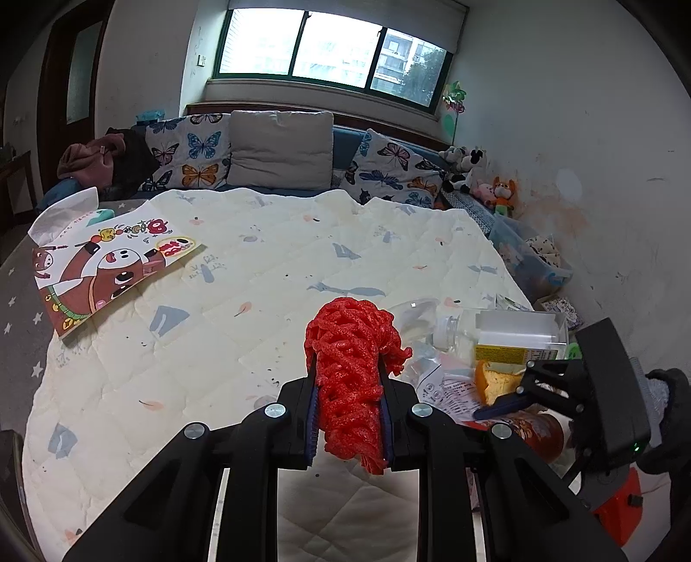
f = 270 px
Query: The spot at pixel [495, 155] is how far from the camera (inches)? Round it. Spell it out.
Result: fifty-four inches
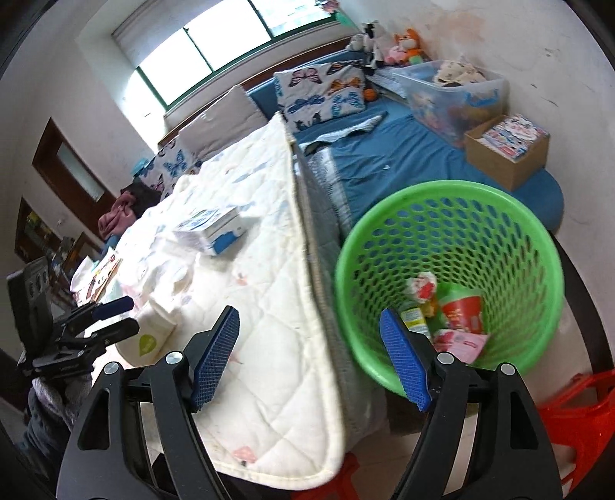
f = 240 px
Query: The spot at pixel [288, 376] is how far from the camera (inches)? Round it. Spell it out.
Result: seven inches
